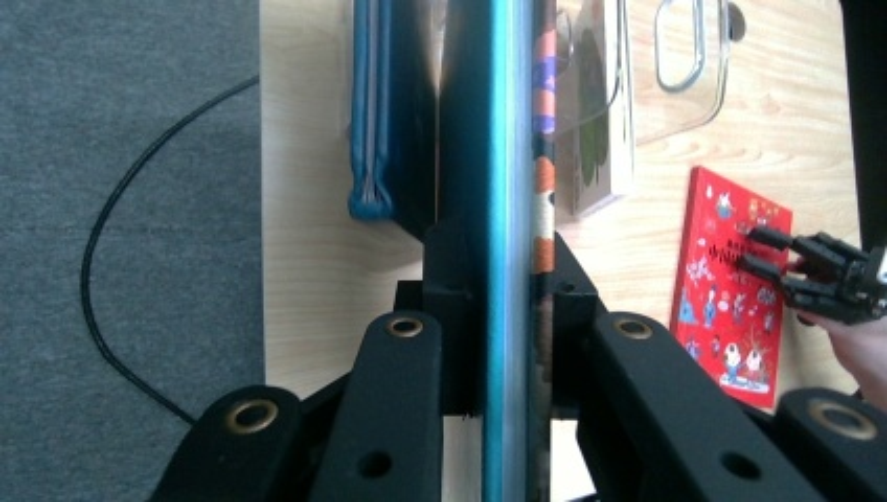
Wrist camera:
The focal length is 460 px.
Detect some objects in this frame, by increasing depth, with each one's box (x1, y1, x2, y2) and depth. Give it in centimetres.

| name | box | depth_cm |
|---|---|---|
| white box | [571, 8, 634, 218] | 32.7 |
| clear plastic container | [556, 0, 730, 144] | 36.6 |
| red notebook | [672, 167, 793, 408] | 50.9 |

